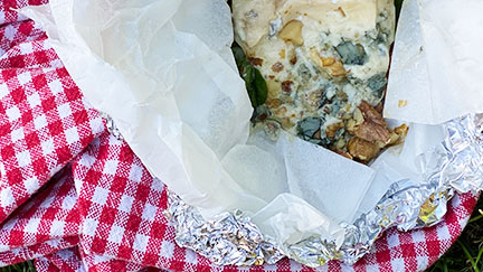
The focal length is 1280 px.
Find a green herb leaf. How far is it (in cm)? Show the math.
Pixel: (251, 78)
Endpoints: (235, 43), (263, 105)
Size in the image = √((263 − 235)² + (105 − 43)²) = 68 px
Real size ≈ 3.8 cm
Distance from the camera = focal length × real size ÷ size in the image = 1280 × 3.8 ÷ 68 = 71.5 cm
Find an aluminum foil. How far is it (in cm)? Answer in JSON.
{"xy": [405, 200], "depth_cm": 69.3}
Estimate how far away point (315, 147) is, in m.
0.714
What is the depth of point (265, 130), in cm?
72.7
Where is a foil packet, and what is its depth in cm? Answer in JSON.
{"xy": [130, 86], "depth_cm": 65.9}
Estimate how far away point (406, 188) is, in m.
0.695
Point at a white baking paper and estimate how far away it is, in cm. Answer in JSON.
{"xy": [188, 62], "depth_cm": 69.8}
